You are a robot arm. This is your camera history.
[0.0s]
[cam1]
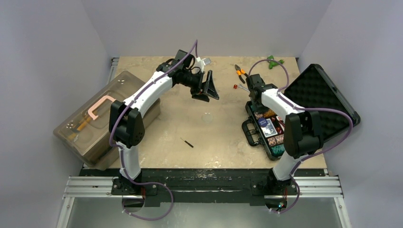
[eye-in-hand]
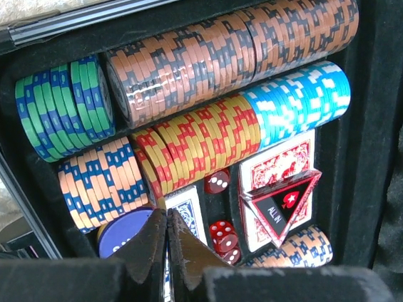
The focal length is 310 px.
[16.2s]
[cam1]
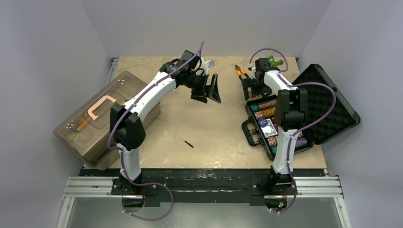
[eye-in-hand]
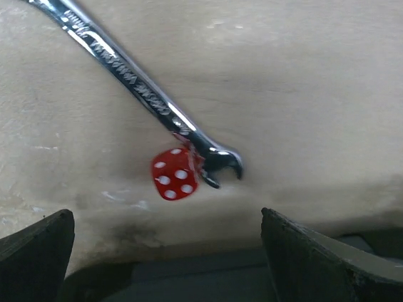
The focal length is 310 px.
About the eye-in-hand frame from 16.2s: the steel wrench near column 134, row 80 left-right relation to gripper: Left.
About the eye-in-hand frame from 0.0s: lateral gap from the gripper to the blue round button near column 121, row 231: Left 2.6 centimeters.
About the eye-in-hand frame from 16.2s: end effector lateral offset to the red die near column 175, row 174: Right 0.4 centimeters.
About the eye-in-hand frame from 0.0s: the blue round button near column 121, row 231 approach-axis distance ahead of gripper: 1.1 centimeters.
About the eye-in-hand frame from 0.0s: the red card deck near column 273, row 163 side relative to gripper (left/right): Right.
